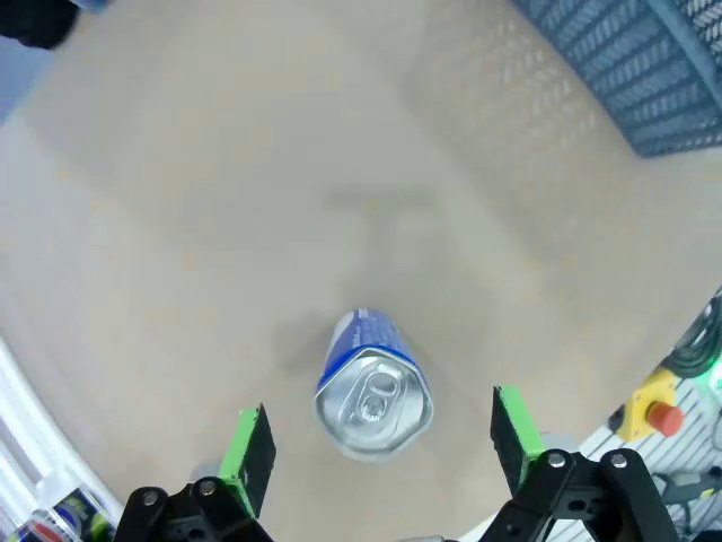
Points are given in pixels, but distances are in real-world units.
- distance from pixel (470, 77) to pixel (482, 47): 3.0 centimetres
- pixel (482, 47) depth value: 28.4 centimetres
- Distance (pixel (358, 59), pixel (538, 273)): 21.6 centimetres
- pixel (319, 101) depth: 28.5 centimetres
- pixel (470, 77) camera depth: 28.6 centimetres
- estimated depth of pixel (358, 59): 28.3 centimetres
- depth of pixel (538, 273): 30.0 centimetres
